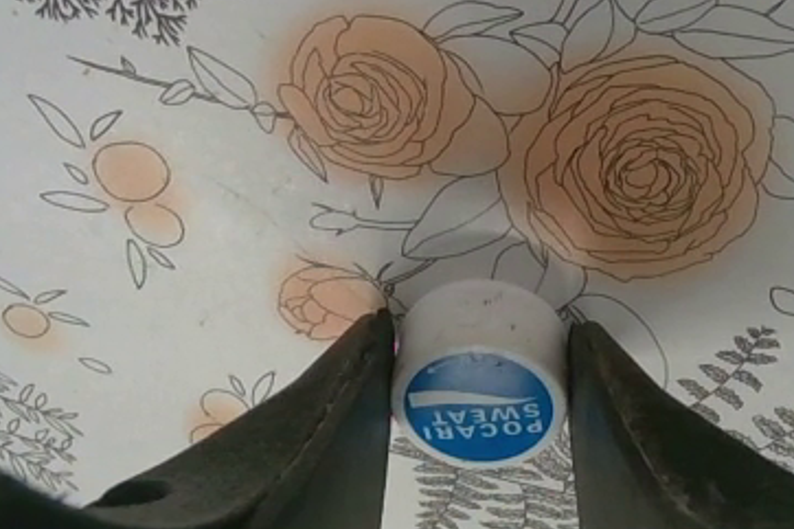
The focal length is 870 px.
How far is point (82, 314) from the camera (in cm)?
15.5
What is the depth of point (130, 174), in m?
0.138
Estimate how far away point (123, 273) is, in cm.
15.0
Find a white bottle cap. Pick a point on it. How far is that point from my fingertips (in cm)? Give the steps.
Where the fingertips would meet: at (478, 336), depth ≈ 14.9 cm
White bottle cap: at (481, 347), depth ≈ 13.4 cm
Ahead = object depth − fingertip depth = 13.4 − 14.9 = -1.5 cm
Right of the fingertips ≈ 0.1 cm
Down from the fingertips ≈ 0.0 cm
Total distance = √(ahead² + right² + down²) = √((-1.5)² + 0.1² + 0.0²) = 1.5 cm
